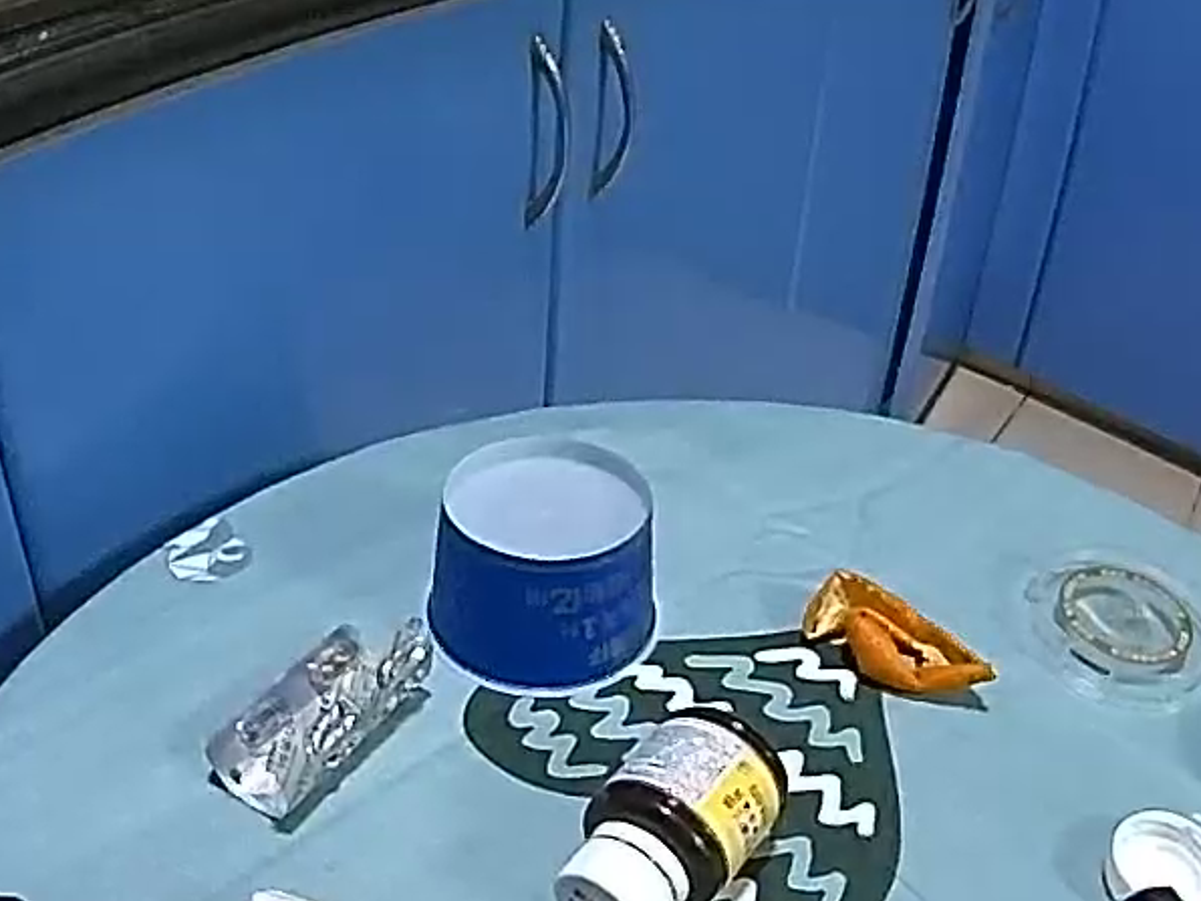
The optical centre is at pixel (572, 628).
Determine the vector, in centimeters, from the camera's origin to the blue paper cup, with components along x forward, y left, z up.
39.3, 1.1, -0.6
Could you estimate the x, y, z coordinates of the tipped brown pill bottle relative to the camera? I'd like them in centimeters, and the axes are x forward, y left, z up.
32.4, -2.7, -6.7
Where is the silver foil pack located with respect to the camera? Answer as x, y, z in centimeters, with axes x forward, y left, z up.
36.1, 7.8, -4.3
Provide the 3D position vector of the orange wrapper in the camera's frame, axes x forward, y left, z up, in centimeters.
43.2, -11.1, -2.4
